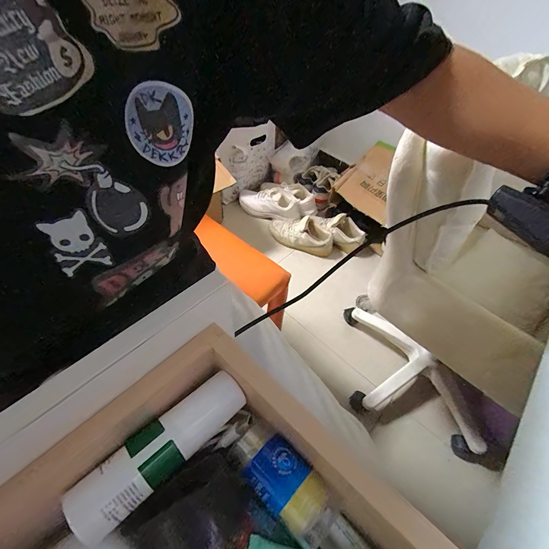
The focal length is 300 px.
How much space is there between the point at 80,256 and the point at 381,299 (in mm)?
512

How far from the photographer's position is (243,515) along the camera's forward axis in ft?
0.669

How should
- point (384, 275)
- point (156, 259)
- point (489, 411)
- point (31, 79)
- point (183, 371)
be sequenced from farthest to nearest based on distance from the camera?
point (489, 411), point (384, 275), point (156, 259), point (183, 371), point (31, 79)

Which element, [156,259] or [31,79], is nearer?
[31,79]

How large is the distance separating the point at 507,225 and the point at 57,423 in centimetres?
39.5

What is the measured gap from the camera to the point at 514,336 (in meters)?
0.414

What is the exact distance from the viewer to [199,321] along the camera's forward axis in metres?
0.232

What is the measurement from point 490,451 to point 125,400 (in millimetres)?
896

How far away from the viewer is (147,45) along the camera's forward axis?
0.186 meters

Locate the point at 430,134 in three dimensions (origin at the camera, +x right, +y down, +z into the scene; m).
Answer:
(0.153, -0.137, 0.289)

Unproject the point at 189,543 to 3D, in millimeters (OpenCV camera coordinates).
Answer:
(-55, 174, 191)

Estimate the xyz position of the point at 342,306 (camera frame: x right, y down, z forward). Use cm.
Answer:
(23.9, 11.2, 103.9)

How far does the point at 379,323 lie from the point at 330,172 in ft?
2.580

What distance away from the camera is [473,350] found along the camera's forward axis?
1.610ft

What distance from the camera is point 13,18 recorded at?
14.9 cm

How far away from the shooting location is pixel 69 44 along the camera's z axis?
0.174 metres

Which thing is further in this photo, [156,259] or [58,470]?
[156,259]

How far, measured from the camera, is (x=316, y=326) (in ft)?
3.381

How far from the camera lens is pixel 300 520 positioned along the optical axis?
191 mm

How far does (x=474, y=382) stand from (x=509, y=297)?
0.606 ft

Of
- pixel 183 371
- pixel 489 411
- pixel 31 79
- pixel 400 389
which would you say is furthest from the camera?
pixel 400 389

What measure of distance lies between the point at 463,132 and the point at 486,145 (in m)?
0.024

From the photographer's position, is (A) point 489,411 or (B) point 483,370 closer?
(B) point 483,370
